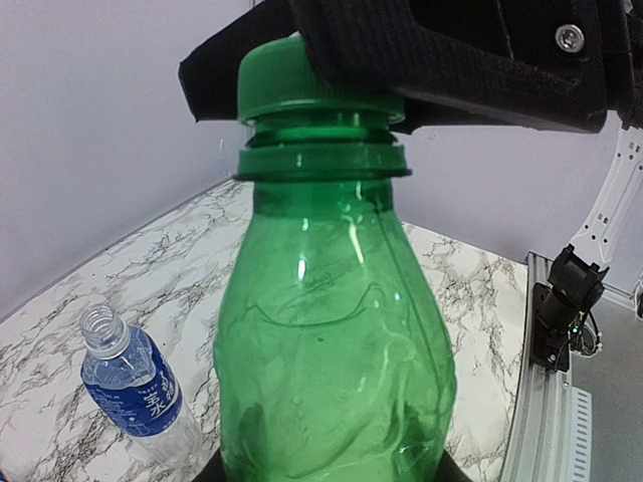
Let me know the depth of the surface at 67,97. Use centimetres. 39.5 cm.
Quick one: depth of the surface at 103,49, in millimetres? 413 mm.
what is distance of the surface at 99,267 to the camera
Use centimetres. 50.3 cm.
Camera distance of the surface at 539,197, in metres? 0.593 m.
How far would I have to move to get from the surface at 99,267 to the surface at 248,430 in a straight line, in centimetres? 59.3 cm.
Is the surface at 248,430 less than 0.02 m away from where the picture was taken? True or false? False.
